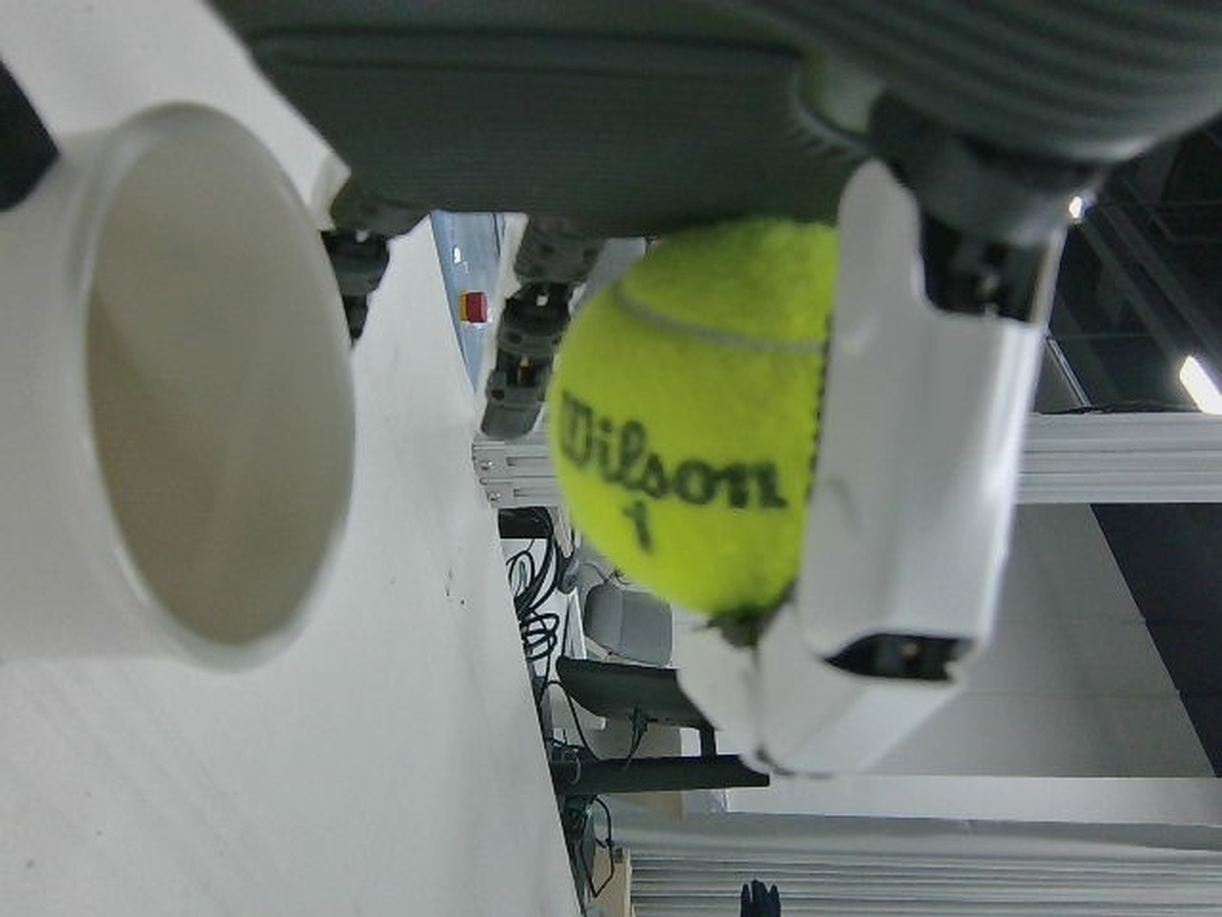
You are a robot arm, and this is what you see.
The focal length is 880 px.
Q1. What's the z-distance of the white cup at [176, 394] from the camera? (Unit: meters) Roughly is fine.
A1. approximately 0.19 m

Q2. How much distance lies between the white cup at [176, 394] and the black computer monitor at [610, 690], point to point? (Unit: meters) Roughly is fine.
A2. approximately 0.86 m

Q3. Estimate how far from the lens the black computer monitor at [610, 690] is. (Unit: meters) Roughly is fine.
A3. approximately 1.00 m

